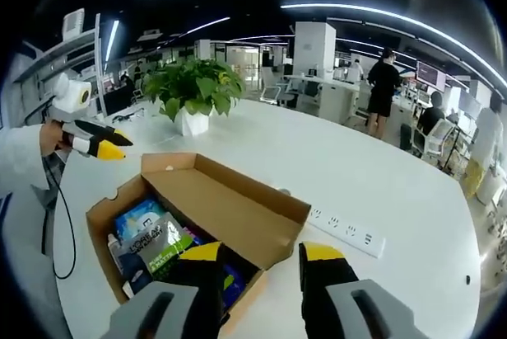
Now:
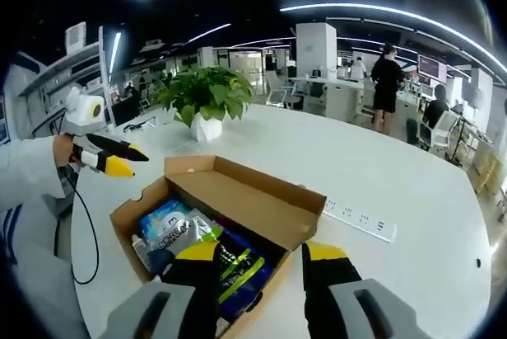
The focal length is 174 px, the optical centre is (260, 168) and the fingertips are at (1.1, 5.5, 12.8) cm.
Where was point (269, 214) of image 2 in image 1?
[248, 221]
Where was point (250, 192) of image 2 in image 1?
[230, 195]
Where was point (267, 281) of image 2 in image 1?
[237, 300]
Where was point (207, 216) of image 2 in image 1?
[179, 222]
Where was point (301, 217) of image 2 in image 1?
[282, 227]
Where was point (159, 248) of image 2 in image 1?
[130, 252]
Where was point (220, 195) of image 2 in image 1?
[196, 198]
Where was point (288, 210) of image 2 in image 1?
[269, 218]
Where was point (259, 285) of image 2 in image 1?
[230, 303]
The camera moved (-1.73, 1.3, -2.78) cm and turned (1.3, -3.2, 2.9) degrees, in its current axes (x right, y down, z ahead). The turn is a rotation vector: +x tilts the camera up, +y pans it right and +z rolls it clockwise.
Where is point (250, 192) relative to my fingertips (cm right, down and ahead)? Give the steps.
Match in image 1: (230, 195)
Lens distortion: small
Without the rotation = (230, 195) rotated by (-1.3, 3.2, -2.9) degrees = (241, 200)
Parallax in x = 241 - 250 = -9 px, too small to triangulate
Depth: about 36.0 cm
Right of the camera = (x - centre x) * depth / focal length = (250 - 260) * 36.0 / 174 = -2.1 cm
Down from the camera = (y - centre y) * depth / focal length = (192 - 168) * 36.0 / 174 = 5.0 cm
Offset = (right, down, depth) - fingertips = (-2.1, 5.0, 36.0) - (1.1, 5.5, 12.8) = (-3.2, -0.5, 23.2) cm
Is that point where the fingertips would close? no
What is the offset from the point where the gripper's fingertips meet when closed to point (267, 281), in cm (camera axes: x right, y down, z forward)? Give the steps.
Match in image 1: (237, 300)
Lens distortion: too large to triangulate
Depth: about 15.2 cm
Right of the camera: about 0.8 cm
Down from the camera: about 11.7 cm
Offset = (right, down, depth) - fingertips = (0.8, 11.7, 15.2) - (1.1, 5.5, 12.8) = (-0.3, 6.2, 2.4) cm
Is that point where the fingertips would close? no
